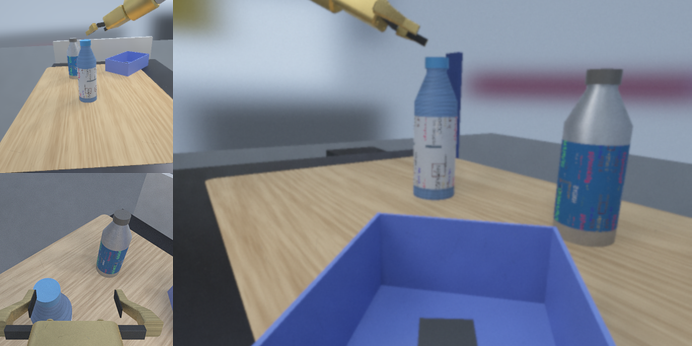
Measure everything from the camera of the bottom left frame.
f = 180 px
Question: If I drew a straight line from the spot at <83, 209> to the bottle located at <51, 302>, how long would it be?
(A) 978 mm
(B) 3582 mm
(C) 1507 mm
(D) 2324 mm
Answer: C

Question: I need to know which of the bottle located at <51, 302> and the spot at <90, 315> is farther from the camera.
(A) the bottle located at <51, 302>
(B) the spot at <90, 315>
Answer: B

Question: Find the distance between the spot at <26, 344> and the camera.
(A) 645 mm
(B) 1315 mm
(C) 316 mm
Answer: C

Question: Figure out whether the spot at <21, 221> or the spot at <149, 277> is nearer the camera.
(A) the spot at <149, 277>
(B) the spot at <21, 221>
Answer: A

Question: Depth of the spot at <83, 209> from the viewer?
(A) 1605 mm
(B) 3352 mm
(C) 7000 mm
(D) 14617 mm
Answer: A

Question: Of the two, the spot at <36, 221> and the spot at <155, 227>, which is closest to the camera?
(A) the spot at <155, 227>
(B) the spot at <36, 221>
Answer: A

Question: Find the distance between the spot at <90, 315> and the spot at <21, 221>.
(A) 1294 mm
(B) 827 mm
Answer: A

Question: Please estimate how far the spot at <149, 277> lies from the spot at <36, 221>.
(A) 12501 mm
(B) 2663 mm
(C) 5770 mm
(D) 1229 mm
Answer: D

